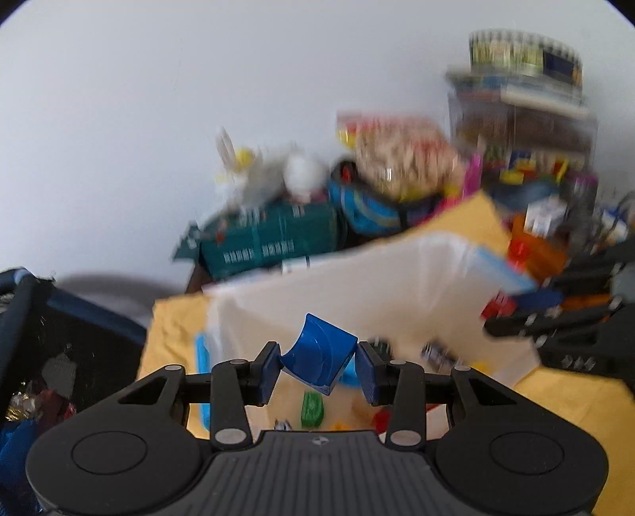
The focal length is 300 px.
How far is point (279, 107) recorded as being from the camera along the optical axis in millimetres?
556

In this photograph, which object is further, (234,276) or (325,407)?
(234,276)

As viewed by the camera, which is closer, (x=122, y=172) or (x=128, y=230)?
(x=122, y=172)

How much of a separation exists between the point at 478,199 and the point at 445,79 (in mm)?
351

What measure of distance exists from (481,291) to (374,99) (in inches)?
20.17

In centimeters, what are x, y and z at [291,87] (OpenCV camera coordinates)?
(-5.3, -41.7, 53.3)

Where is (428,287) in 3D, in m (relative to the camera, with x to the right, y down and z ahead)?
(0.124, 0.005, 0.316)

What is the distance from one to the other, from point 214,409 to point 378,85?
0.686m

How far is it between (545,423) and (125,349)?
816mm

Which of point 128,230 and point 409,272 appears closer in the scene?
point 409,272

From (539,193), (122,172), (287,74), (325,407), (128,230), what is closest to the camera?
(325,407)

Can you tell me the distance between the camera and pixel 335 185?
21.70 inches

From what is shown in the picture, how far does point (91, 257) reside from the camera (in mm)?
679

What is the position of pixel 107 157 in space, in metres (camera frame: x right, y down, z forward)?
(-0.509, -0.307, 0.545)

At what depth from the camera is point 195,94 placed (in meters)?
0.511

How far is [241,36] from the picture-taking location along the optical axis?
0.449m

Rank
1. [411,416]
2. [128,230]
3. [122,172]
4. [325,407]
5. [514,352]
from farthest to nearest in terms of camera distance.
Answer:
[128,230], [122,172], [325,407], [514,352], [411,416]

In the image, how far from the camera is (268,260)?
53.9 centimetres

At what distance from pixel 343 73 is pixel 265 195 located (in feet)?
1.056

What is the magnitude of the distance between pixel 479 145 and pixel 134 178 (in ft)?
2.593

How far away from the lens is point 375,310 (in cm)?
31.2

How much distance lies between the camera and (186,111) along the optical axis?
0.530 m

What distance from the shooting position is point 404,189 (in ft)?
1.659
